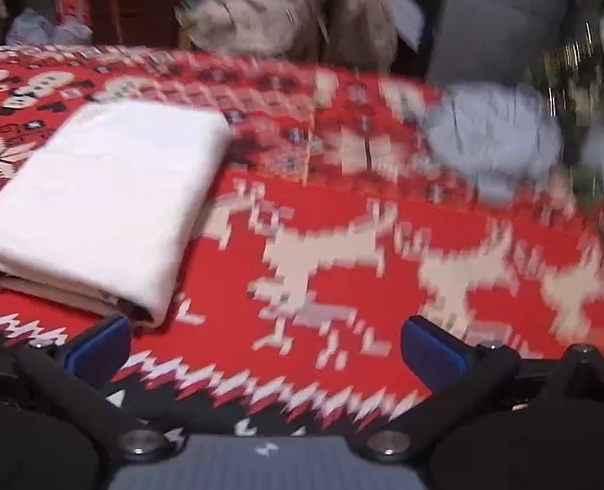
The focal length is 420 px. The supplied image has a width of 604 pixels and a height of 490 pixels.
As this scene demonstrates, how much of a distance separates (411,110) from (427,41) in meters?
1.288

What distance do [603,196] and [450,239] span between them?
21.5cm

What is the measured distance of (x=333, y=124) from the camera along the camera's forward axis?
41.5 centimetres

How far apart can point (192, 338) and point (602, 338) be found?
0.271 m

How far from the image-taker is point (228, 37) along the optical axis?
100.6 centimetres

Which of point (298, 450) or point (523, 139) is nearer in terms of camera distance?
point (298, 450)

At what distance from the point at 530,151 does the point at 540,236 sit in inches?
4.13

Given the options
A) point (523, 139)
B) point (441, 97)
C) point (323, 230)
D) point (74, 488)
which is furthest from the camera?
point (441, 97)

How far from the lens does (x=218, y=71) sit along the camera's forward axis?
1.683 ft

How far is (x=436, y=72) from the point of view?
1518 mm

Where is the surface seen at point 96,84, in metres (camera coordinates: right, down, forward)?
(-0.269, -0.210, 0.481)

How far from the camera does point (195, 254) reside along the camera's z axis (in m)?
0.278

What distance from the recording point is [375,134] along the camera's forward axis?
15.93 inches

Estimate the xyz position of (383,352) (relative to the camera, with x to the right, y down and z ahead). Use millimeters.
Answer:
(47, 61, 231)

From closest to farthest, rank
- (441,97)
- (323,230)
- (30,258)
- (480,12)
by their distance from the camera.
1. (30,258)
2. (323,230)
3. (441,97)
4. (480,12)

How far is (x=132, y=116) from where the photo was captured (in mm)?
325

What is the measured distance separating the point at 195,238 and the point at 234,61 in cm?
36.1

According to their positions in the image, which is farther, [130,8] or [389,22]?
[130,8]

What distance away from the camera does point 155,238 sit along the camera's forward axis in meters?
0.238

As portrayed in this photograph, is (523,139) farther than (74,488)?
Yes

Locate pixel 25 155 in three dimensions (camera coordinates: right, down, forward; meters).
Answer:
(-0.280, -0.088, 0.357)

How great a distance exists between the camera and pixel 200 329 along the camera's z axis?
23.5cm

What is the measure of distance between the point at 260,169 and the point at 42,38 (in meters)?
2.153
